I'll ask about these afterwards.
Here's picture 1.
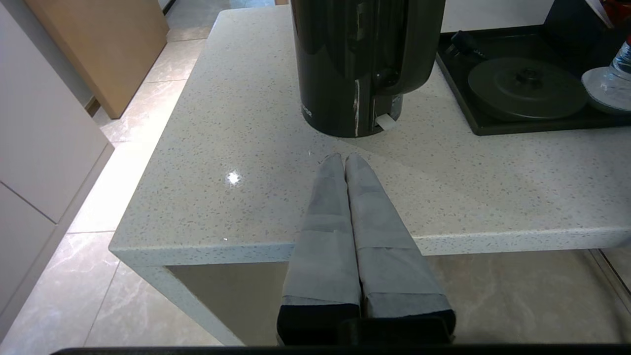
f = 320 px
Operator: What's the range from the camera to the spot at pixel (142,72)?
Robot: about 8.3 feet
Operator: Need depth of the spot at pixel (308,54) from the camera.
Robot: about 1.1 feet
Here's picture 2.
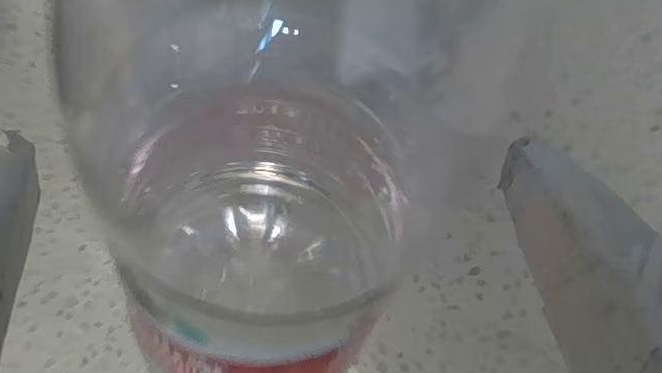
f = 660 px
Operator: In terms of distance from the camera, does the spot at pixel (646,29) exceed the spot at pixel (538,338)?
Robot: yes
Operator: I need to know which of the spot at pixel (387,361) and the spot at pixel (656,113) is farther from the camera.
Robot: the spot at pixel (656,113)
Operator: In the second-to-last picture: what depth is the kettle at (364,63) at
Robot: about 1.0 feet
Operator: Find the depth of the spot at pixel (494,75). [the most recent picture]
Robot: about 0.9 feet
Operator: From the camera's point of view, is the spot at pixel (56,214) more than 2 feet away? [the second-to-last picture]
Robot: yes
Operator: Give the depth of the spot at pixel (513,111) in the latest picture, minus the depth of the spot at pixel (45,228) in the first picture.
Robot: -4.0 feet
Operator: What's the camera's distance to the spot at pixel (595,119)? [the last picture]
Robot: about 0.9 feet
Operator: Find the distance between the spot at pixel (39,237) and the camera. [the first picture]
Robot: about 4.8 feet
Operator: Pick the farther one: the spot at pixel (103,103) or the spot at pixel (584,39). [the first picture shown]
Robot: the spot at pixel (103,103)
